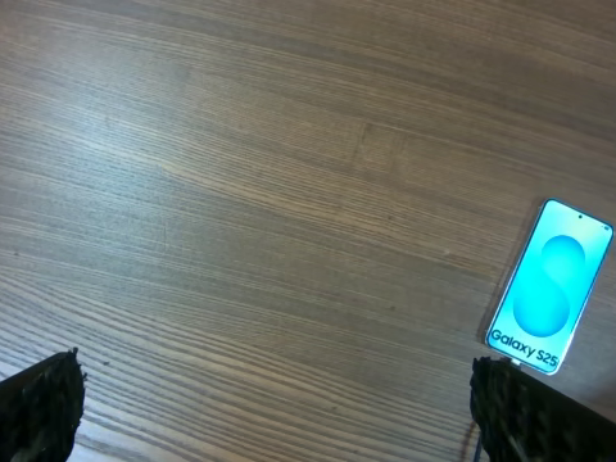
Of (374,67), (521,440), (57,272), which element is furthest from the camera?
(374,67)

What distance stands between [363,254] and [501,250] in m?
0.126

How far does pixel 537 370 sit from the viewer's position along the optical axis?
381 mm

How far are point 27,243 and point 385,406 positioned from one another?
34.8 centimetres

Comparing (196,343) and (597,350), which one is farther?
(597,350)

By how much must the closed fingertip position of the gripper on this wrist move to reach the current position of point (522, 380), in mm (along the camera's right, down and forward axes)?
(49, -4, -11)

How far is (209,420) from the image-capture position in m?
0.358

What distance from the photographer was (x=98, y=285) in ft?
1.164

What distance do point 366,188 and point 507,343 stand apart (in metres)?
0.188

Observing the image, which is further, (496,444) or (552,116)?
(552,116)

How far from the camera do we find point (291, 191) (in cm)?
37.3

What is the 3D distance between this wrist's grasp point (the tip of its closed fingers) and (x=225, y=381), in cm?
29.1

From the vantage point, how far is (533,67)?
0.400 metres

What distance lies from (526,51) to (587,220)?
0.544 ft

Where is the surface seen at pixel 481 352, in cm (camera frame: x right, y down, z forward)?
(15.6, 10.9, 38.0)

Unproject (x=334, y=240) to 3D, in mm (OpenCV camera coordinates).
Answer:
(23, 9, 374)

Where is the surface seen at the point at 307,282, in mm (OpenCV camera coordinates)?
(-1, 46, 370)

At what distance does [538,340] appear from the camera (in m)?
0.381

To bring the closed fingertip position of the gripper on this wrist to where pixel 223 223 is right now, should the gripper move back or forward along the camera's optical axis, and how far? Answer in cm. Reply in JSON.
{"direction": "forward", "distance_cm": 27.1}

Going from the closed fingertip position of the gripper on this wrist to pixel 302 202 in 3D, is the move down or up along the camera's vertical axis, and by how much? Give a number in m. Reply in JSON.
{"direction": "up", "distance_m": 0.060}

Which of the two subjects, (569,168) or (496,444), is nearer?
(496,444)

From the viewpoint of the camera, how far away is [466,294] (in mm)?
382

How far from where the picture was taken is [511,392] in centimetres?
8.7

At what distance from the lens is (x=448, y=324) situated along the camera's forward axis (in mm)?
379

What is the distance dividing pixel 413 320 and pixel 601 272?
18.1 cm

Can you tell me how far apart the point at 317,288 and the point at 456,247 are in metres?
0.131

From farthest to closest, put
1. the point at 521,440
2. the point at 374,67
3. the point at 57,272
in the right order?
the point at 374,67 → the point at 57,272 → the point at 521,440
